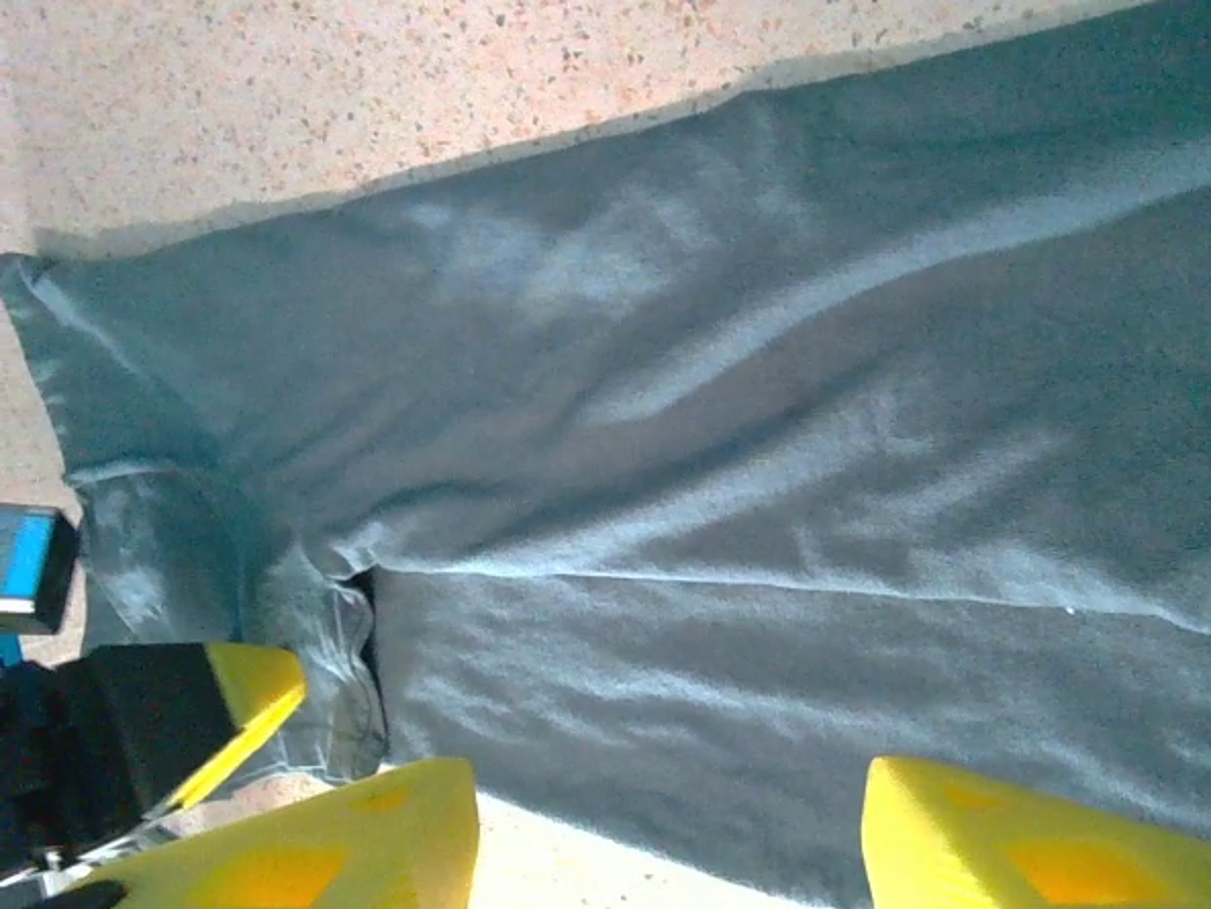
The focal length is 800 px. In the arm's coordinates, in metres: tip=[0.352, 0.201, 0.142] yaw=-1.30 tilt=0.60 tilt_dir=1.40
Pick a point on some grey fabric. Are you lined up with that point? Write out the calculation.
Grey fabric: pixel (772, 440)
Where the gripper would land if lowered vertically: (938, 541)
Offset right in the picture ≈ -0.045 m
Offset up in the picture ≈ 0.023 m
Picture right, in the arm's axes = (cos(yaw), sin(yaw)) = (cos(-1.30), sin(-1.30)) = (0.267, -0.964)
Picture up, in the arm's axes = (-sin(yaw), cos(yaw)) = (0.964, 0.267)
Move = offset right × picture right + offset up × picture up = -0.045 × (0.267, -0.964) + 0.023 × (0.964, 0.267) = (0.010, 0.050) m
New position = tip + move = (0.352, 0.201) + (0.010, 0.050) = (0.362, 0.251) m
Length of the move = √(0.010² + 0.050²) = 0.051 m
Lined up (within 0.02 m)? 0.051 ≥ 0.02, so no
